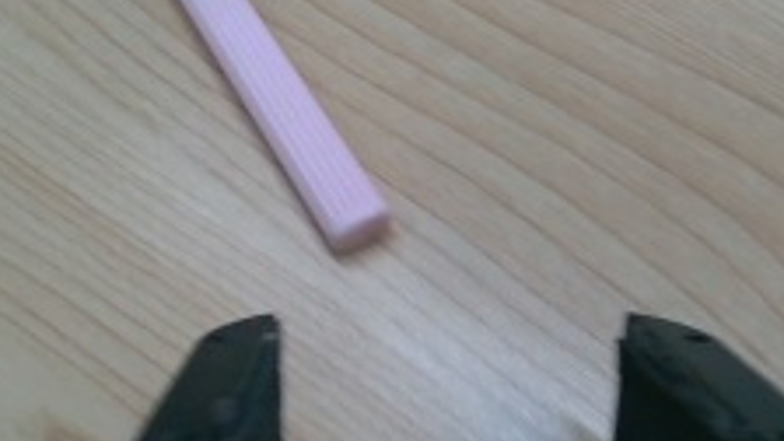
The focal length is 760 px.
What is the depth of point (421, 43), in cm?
16.2
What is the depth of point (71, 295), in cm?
14.4
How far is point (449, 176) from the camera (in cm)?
14.8
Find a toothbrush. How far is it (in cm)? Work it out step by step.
Location: (267, 75)
Edge pixels: (231, 89), (284, 56)
Apparent size = sqrt((284 - 231)^2 + (89 - 56)^2) = 62 px
True size ≈ 1.3 cm
Depth = focal length * true size / apparent size = 760 * 1.3 / 62 = 15.9 cm
